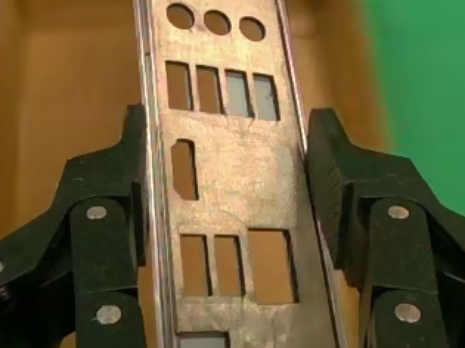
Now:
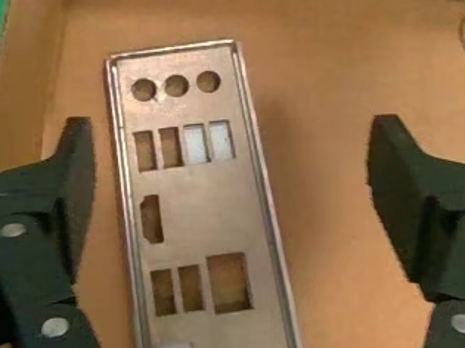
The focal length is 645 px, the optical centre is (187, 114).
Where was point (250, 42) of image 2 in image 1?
hidden
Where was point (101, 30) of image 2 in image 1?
[52, 44]
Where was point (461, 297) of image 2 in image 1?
on the gripper
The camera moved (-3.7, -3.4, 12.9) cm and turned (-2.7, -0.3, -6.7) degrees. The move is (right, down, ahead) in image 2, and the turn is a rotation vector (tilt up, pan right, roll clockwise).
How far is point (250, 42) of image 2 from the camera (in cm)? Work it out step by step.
In image 1: hidden, so can't triangulate
Estimated depth ≈ 23.2 cm
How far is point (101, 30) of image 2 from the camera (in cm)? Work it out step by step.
In image 1: (52, 44)
Lens distortion: small
With the camera's turn undone = (52, 44) rotated by (2.7, 0.3, 6.7) degrees = (66, -2)
Shift in x = 66 − 101 = -35 px
Pixels from centre = 66 − 187 = -121 px
Depth = (focal length × move right − pixels from centre × move ahead) / shift = (645 × (-3.7) − (-121) × 12.9) / (-35) = (-2386.5 − (-1560.9)) / (-35) = -825.6 / (-35) = 23.6 cm
